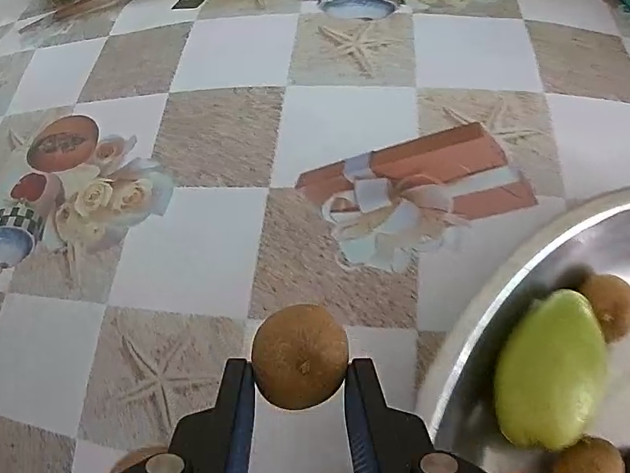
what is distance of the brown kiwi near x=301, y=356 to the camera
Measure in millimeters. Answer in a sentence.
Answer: Looking through the camera, the brown kiwi near x=301, y=356 is about 115 mm away.
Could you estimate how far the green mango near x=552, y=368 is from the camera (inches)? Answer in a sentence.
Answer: In camera coordinates, the green mango near x=552, y=368 has a depth of 5.3 in.
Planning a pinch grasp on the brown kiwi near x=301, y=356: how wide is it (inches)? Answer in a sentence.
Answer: The true width of the brown kiwi near x=301, y=356 is 0.9 in.
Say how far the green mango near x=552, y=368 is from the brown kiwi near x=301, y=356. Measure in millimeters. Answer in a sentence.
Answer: The real-world distance between the green mango near x=552, y=368 and the brown kiwi near x=301, y=356 is approximately 82 mm.
